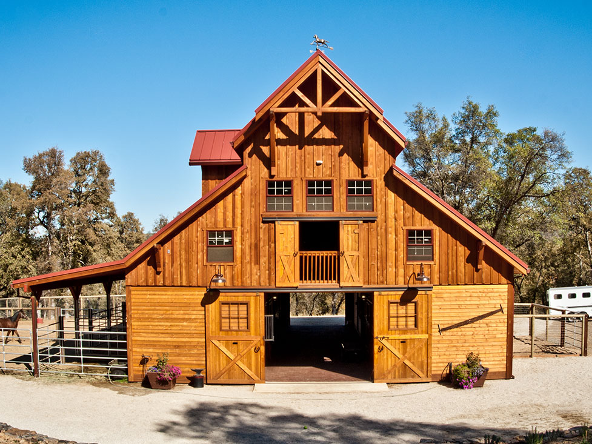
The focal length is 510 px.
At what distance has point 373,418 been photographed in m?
14.0

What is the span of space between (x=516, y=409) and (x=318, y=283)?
22.8ft

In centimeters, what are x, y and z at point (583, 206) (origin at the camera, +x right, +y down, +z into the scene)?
(2205, -121, 3932)

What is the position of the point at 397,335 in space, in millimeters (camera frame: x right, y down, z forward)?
(3474, 3867, 17495)

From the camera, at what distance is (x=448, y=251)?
1744 cm

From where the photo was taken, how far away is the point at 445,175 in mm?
38658

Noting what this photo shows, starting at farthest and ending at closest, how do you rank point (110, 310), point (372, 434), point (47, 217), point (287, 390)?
point (47, 217) > point (110, 310) > point (287, 390) > point (372, 434)

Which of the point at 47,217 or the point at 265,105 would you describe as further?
the point at 47,217

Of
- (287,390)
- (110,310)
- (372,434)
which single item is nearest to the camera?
(372,434)

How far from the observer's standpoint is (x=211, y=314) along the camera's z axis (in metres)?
17.5

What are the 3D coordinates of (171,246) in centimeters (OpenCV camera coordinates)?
(-428, 85, 1753)

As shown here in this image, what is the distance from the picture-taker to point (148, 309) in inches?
691

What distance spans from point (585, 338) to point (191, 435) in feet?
54.9

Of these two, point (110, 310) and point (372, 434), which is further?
point (110, 310)

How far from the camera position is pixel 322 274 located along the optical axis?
1810 centimetres

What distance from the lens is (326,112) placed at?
17.0 meters

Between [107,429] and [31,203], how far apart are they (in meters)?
31.9

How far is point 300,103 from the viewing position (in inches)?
682

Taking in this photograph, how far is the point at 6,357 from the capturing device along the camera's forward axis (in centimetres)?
2164

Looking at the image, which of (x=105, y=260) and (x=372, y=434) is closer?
(x=372, y=434)

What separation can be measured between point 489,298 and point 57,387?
1484 centimetres

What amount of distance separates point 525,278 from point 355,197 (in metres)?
35.5

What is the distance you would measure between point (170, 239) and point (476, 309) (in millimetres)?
10757
